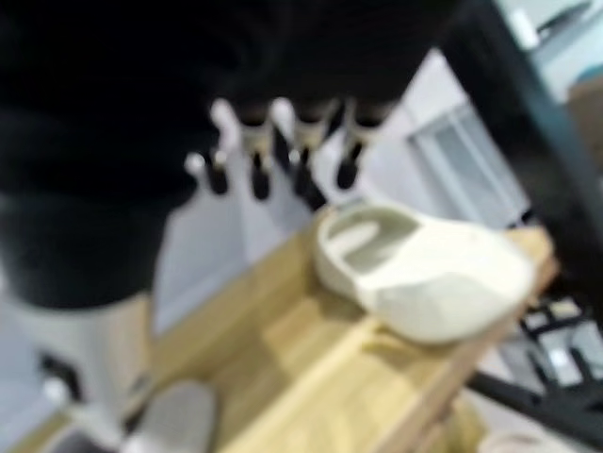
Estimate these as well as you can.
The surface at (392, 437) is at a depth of 16.8 cm.
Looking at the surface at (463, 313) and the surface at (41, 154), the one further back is the surface at (463, 313).
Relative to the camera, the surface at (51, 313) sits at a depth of 8.1 cm.
